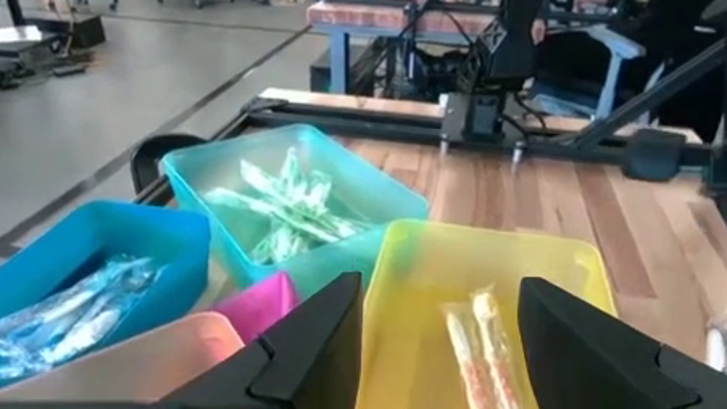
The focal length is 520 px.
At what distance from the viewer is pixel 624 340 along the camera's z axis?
0.07 meters

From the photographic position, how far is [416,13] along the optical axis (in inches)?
65.90

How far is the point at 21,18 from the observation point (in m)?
4.04

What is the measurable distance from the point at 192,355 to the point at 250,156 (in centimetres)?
32.3

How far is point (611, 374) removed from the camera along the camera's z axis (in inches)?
2.61

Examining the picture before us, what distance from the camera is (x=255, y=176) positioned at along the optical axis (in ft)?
1.90

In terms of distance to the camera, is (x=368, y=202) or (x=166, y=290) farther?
(x=368, y=202)

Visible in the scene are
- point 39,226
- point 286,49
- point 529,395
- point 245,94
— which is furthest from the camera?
point 286,49

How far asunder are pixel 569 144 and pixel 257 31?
15.306 feet

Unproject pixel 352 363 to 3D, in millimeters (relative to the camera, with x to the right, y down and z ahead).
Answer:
(-2, 28, 91)

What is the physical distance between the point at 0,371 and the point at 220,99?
10.888ft

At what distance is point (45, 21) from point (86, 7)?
43.96 inches

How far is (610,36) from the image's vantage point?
178.6 cm

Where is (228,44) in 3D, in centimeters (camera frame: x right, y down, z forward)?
(-115.6, -137.7, 459.0)

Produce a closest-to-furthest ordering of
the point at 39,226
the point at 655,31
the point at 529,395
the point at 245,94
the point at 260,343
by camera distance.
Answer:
the point at 260,343
the point at 529,395
the point at 655,31
the point at 39,226
the point at 245,94

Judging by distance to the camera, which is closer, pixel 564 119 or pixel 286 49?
pixel 564 119

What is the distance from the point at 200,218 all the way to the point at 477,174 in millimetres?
379

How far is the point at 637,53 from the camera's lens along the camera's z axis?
1738 mm

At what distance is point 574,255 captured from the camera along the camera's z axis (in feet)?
1.40

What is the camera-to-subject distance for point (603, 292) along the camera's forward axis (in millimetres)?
389

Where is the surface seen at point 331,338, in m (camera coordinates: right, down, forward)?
(-0.005, 0.020, 0.076)

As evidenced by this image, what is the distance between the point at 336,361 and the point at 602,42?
2229 millimetres

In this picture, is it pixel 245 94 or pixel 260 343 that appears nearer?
pixel 260 343
